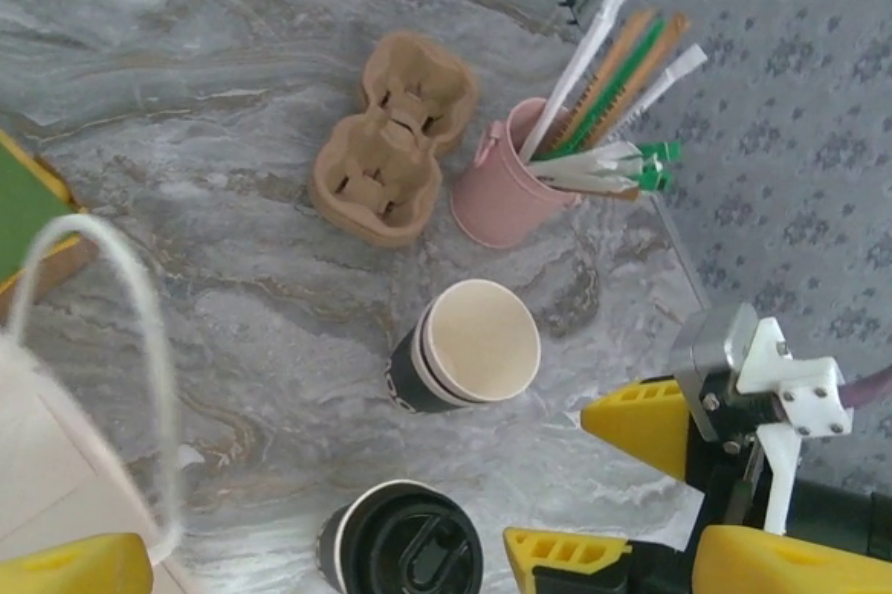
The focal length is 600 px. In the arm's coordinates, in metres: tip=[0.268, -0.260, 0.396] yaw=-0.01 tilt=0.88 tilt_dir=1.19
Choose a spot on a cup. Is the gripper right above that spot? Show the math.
Cup: at (397, 550)
Where the gripper would land: (204, 563)
Offset right in the image: about 0.097 m
Offset up in the image: about 0.008 m
Image right, in the arm's axes = (cos(yaw), sin(yaw)) = (cos(-0.01), sin(-0.01)) = (1.000, -0.010)
Image up, in the arm's axes = (-sin(yaw), cos(yaw)) = (0.010, 1.000)
Move = offset right * image right + offset up * image up = 0.097 * (1.000, -0.010) + 0.008 * (0.010, 1.000) = (0.097, 0.007) m
Goal = tip + move = (0.268, -0.260) + (0.097, 0.007) = (0.365, -0.253) m
Length of the move = sqrt(0.097^2 + 0.007^2) = 0.097 m
Lined up (within 0.02 m)? 0.097 >= 0.02, so no
